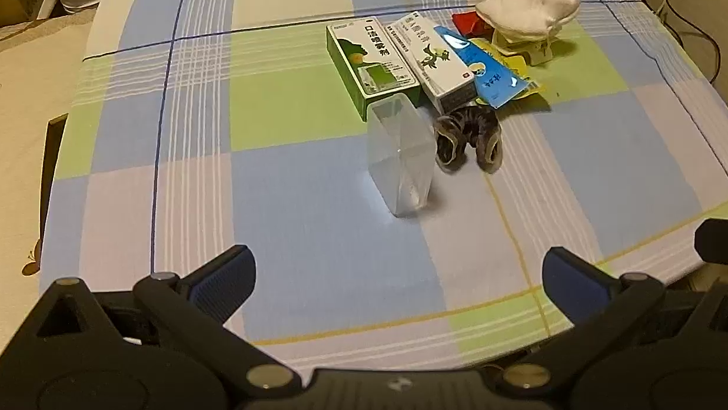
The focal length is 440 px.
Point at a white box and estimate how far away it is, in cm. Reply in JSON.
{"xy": [439, 65], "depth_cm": 38.7}
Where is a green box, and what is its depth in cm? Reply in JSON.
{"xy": [367, 65], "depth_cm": 41.4}
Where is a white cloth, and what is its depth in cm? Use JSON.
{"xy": [529, 6], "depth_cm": 45.0}
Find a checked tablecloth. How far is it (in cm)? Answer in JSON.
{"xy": [303, 217], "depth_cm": 34.6}
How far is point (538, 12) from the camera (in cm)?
44.7
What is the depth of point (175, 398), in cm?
5.0
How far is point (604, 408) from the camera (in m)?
0.05
